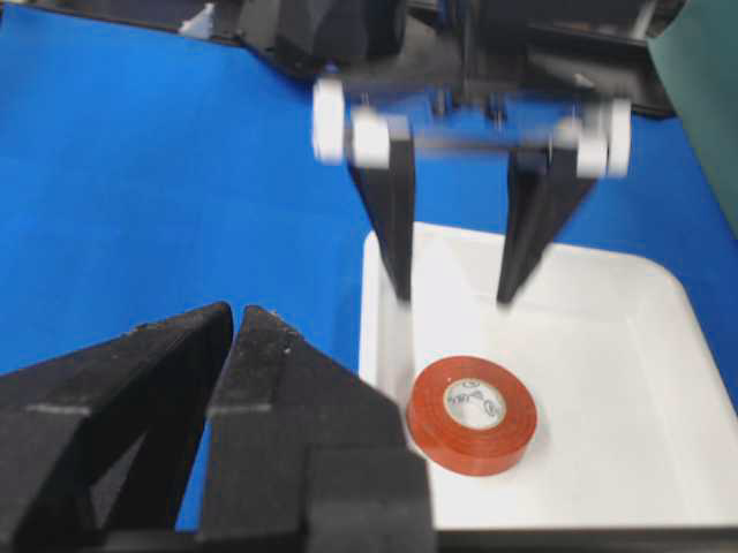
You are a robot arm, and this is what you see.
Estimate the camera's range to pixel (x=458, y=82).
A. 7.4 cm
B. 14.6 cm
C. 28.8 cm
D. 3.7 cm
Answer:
C.
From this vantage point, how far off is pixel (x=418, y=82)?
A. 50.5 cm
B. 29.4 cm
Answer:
B.
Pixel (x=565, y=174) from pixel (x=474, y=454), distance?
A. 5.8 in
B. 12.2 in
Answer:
A.
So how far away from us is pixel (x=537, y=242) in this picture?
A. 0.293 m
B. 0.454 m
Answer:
A.
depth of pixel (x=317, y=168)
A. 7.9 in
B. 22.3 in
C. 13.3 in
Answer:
B.
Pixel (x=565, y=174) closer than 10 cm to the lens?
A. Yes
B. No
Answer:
B.
